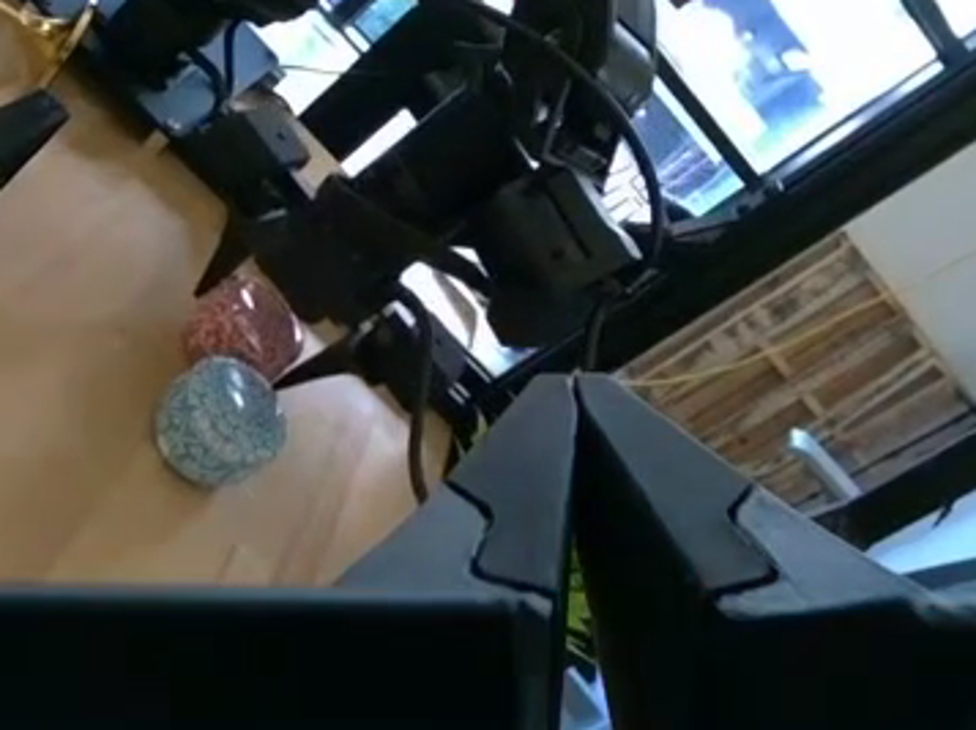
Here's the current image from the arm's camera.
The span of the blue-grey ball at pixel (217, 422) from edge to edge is 6.1 centimeters.
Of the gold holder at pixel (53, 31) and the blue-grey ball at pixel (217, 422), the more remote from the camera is the gold holder.
